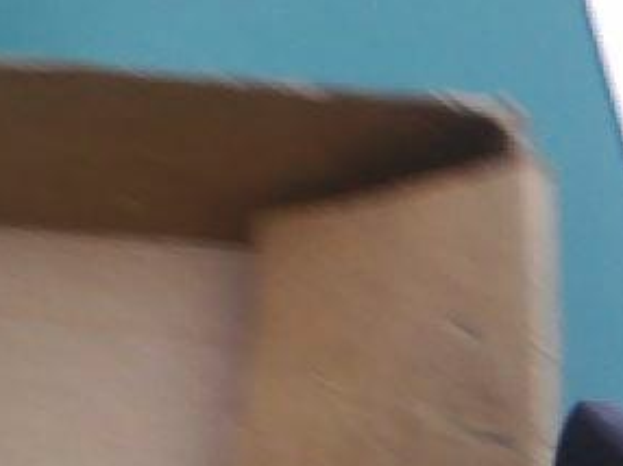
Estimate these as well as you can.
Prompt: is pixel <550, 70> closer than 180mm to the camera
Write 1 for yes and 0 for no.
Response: 0

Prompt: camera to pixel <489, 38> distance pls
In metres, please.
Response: The range from the camera to pixel <489, 38> is 0.400m.

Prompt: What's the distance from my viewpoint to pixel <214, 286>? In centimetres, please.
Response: The estimated depth of pixel <214, 286> from the camera is 37.1cm.

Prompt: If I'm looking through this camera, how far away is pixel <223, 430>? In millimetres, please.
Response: The depth of pixel <223, 430> is 357mm.

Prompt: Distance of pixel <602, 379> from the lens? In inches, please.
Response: Pixel <602, 379> lies at roughly 14.2in from the camera.

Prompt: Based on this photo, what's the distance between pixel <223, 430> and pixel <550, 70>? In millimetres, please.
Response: A string stretched from pixel <223, 430> to pixel <550, 70> would measure 171mm.

